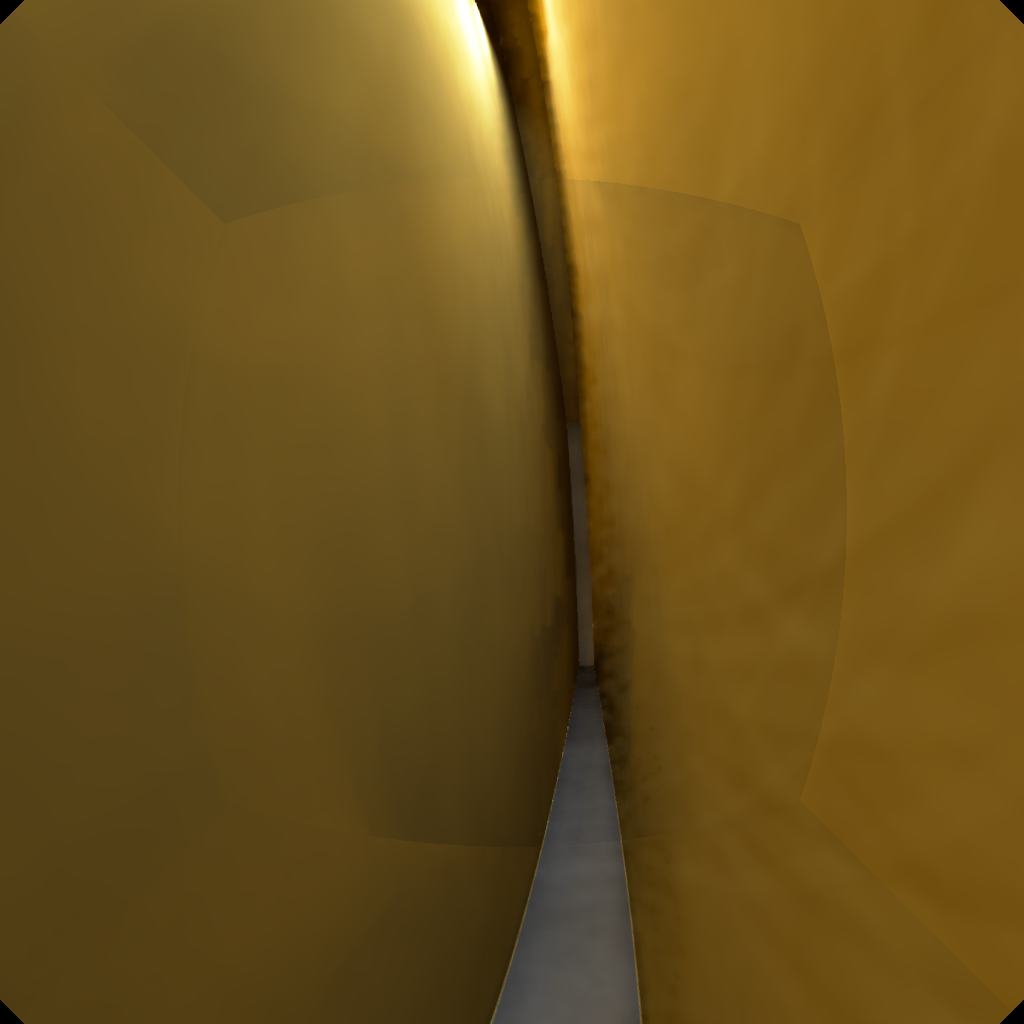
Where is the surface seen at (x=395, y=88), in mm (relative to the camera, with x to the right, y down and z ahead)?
(-87, -316, 197)

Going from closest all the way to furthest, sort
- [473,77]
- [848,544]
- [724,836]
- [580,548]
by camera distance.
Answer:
1. [848,544]
2. [724,836]
3. [473,77]
4. [580,548]

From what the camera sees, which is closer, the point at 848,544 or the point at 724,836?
the point at 848,544

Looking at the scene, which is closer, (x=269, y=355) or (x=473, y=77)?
(x=269, y=355)

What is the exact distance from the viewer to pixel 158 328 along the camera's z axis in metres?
0.074

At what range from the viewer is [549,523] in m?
1.286

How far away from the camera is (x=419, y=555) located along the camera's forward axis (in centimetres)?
25.2

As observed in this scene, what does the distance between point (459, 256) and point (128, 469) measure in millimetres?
401

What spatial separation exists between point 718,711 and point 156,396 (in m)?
0.273

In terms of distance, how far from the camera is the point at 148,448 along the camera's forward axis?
0.075m

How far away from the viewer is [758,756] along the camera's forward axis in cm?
13.7

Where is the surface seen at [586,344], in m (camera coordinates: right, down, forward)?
(0.272, -0.611, 1.459)

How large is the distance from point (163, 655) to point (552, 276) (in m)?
3.410

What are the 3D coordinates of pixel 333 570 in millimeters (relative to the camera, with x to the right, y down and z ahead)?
(-71, 23, 159)

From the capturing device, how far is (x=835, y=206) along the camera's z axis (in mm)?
64

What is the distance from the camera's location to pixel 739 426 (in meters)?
0.164

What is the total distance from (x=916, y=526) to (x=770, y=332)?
0.291 feet

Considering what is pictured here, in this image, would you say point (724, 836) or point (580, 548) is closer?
point (724, 836)

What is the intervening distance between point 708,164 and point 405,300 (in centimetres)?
19.2

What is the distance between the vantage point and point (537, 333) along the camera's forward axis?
1.403 m

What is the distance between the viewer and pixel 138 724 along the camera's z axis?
0.062 meters

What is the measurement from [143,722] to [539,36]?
1.913m

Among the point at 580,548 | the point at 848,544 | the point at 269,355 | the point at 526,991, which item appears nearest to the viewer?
the point at 848,544
